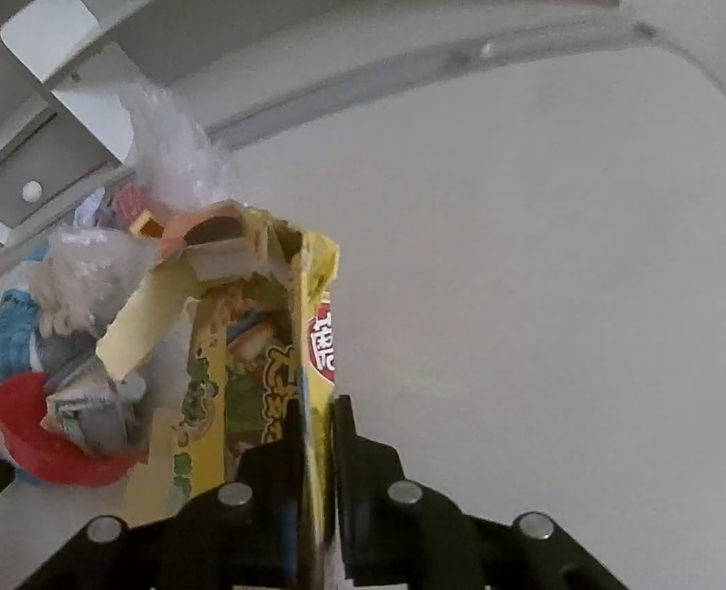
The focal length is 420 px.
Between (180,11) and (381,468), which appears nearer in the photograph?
(381,468)

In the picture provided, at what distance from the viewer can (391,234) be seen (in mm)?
210

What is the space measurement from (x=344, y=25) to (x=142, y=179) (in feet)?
0.836

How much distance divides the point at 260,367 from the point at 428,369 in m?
0.071

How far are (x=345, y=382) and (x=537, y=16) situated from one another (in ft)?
1.064

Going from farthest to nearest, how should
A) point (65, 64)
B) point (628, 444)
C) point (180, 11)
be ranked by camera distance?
1. point (180, 11)
2. point (65, 64)
3. point (628, 444)

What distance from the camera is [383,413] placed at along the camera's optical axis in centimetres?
16.8

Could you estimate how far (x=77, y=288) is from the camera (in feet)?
0.592

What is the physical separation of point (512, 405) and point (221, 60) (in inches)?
17.88

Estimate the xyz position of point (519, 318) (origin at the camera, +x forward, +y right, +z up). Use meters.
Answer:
(0.169, 0.066, -0.009)

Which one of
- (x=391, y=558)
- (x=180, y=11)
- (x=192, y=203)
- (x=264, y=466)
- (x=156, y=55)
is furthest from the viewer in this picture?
(x=156, y=55)

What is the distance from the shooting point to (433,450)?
154 millimetres

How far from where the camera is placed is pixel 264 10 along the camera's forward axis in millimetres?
376

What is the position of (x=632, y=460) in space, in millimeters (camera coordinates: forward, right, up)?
(126, 103, -60)

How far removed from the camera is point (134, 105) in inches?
8.19

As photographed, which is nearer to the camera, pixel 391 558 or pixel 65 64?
pixel 391 558

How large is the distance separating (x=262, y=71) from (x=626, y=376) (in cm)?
37.9

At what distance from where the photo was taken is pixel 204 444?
0.135 meters

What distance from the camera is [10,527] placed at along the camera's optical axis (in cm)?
19.5

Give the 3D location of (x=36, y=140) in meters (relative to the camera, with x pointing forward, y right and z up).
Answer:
(0.320, -0.332, 0.168)

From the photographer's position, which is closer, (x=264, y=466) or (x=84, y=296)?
(x=264, y=466)

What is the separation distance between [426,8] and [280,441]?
0.389 m

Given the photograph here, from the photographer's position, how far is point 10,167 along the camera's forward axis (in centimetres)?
33.6
